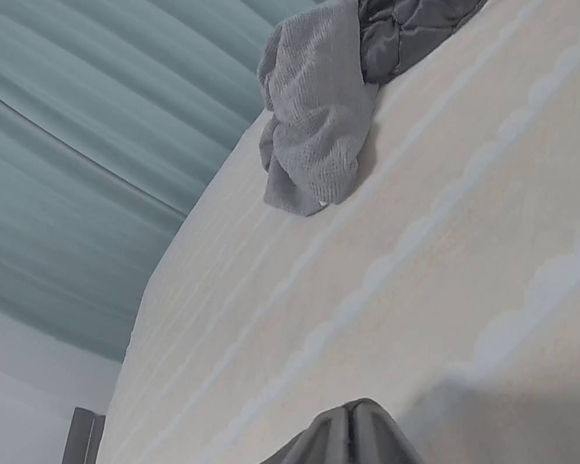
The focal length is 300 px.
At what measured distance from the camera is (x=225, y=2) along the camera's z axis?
3.603 feet

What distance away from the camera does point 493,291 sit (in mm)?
102

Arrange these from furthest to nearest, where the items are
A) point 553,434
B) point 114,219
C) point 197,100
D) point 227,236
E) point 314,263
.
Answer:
point 114,219, point 197,100, point 227,236, point 314,263, point 553,434

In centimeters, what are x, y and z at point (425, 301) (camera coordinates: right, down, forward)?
(6.2, 3.2, 12.8)

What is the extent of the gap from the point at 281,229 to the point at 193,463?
0.246 m

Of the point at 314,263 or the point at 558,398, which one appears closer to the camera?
the point at 558,398

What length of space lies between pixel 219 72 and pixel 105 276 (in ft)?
4.396

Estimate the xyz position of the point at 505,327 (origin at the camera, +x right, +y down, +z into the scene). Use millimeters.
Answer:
(79, 35, 90)

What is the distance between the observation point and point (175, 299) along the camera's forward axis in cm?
63.2

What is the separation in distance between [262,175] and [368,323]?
402mm

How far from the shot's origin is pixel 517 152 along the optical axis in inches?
4.76

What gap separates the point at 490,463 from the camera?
6.9 cm

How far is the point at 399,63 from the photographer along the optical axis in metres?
0.270

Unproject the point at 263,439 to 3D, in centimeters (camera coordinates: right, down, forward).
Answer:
(-2.2, 13.4, 17.3)

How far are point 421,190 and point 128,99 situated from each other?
4.872 ft

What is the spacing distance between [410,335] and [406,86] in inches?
9.11

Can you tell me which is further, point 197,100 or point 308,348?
point 197,100

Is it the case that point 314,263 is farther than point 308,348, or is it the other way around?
point 314,263

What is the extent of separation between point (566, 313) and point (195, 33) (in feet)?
4.840

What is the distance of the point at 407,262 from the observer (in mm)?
150

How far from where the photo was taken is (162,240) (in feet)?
5.425

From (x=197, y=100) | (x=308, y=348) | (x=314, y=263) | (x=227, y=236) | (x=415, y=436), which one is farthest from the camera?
(x=197, y=100)

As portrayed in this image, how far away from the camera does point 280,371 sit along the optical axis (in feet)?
0.640
